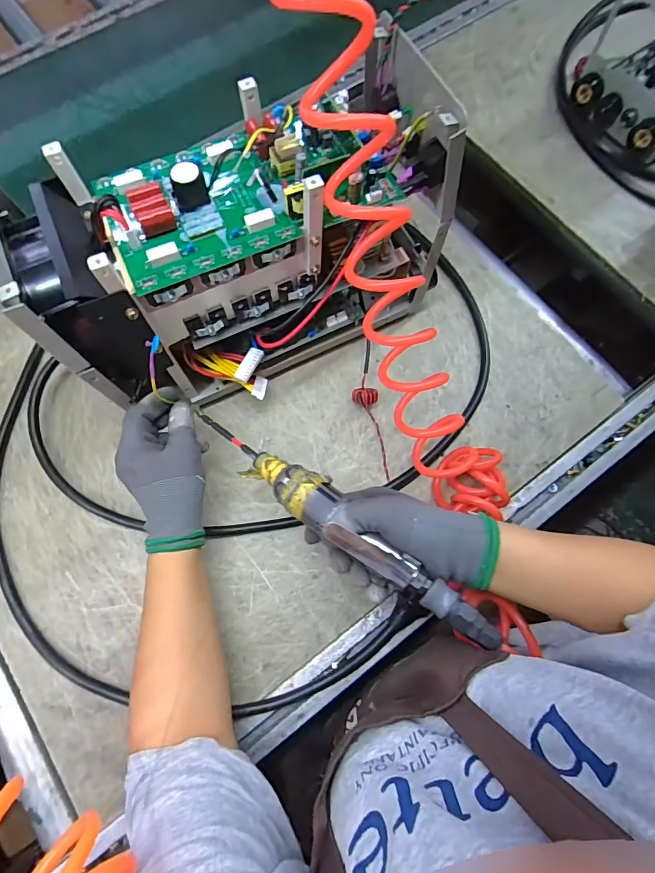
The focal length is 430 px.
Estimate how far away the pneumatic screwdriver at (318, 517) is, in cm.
37.3
